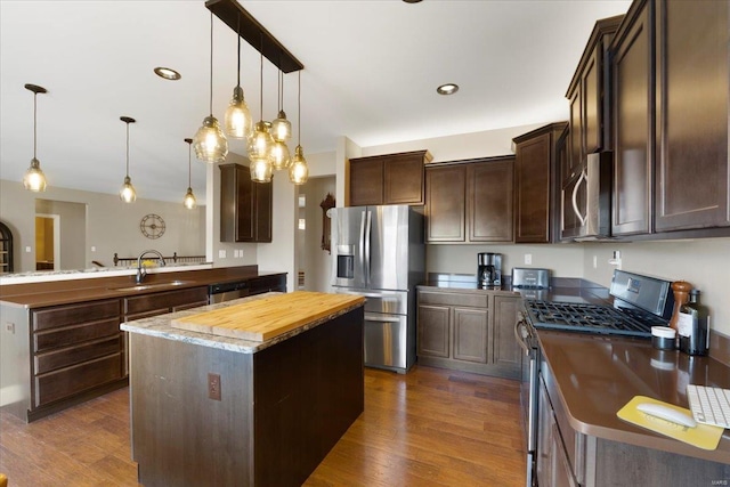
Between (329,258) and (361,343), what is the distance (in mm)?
3178

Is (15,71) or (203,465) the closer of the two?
(203,465)

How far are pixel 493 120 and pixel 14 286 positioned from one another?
484cm

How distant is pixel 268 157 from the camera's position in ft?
7.15

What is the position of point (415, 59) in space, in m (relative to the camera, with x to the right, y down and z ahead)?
(0.38, -1.37, 2.32)

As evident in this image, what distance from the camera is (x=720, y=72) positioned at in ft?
2.45

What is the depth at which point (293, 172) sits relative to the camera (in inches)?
96.7

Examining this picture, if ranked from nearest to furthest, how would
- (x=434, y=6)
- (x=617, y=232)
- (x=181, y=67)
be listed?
(x=617, y=232)
(x=434, y=6)
(x=181, y=67)

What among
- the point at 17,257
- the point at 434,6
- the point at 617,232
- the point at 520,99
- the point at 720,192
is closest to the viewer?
the point at 720,192

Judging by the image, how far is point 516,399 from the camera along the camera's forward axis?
2705mm

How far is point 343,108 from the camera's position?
3.16 meters

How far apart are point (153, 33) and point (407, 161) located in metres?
2.55

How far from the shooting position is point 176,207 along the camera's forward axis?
951 cm

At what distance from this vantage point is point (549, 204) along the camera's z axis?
290cm

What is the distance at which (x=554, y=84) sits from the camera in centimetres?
270

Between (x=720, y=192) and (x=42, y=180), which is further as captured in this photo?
(x=42, y=180)

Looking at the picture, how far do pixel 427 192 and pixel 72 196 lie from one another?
818cm

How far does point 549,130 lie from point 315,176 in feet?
9.70

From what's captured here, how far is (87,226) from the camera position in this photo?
24.3 ft

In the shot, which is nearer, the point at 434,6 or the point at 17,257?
the point at 434,6

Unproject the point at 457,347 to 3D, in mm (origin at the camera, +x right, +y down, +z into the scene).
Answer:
(986, 1100, 3291)

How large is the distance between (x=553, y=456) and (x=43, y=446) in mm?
3024

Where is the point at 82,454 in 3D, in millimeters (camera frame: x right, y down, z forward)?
(-1803, 1348, 1982)
